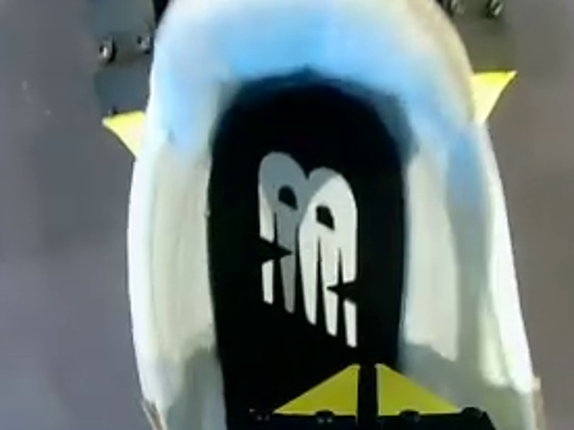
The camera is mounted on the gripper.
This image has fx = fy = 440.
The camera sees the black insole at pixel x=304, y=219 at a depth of 126 millimetres.
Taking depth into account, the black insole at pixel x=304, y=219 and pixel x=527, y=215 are 98 millimetres apart.
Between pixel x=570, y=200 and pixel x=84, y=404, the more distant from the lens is pixel x=84, y=404.
